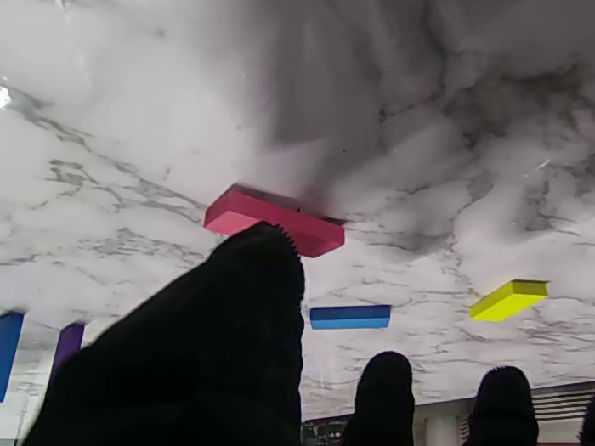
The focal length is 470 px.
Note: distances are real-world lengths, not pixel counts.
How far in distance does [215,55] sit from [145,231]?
3.48 inches

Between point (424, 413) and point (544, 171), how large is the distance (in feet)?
2.149

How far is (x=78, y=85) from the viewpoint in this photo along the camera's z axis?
0.359ft

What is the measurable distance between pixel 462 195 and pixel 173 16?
0.099 m

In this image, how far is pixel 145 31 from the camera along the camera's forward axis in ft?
0.313

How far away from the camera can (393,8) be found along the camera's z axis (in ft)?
0.288

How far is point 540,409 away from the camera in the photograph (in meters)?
0.557

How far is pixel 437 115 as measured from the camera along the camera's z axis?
0.113 metres

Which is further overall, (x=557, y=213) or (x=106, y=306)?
(x=106, y=306)

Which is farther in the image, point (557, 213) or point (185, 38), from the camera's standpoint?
point (557, 213)

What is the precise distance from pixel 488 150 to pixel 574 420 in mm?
555

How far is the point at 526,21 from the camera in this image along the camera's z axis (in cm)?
8.8

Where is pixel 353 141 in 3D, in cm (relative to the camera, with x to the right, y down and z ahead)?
(1.5, -2.2, 12.3)

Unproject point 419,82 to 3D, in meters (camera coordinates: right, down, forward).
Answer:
(0.028, -0.032, 0.104)

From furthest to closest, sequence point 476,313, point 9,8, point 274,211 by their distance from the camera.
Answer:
1. point 476,313
2. point 274,211
3. point 9,8

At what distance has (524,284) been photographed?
0.215 metres

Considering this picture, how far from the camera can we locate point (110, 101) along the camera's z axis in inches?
4.47

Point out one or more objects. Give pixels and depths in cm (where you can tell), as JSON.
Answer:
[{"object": "pink domino", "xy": [274, 221]}, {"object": "light blue domino", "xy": [349, 316], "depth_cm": 24.7}]
